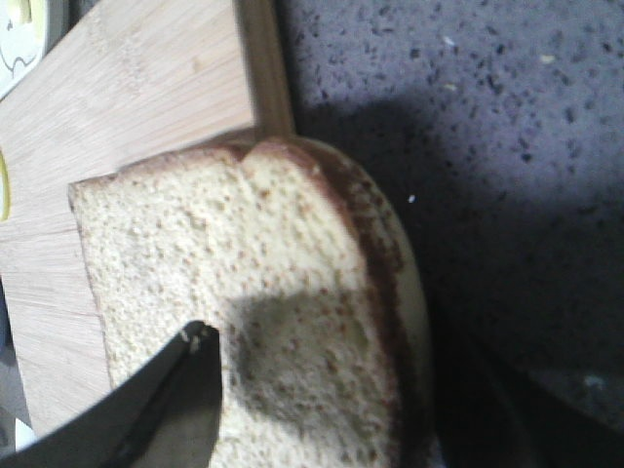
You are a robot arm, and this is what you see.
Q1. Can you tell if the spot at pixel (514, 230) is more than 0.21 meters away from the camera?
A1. No.

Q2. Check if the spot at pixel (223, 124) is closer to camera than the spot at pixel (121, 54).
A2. Yes.

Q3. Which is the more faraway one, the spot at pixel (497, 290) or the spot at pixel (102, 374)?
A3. The spot at pixel (102, 374).

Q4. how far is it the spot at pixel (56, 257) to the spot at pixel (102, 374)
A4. ~0.072 meters.

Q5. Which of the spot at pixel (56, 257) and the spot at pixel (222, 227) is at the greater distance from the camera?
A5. The spot at pixel (56, 257).

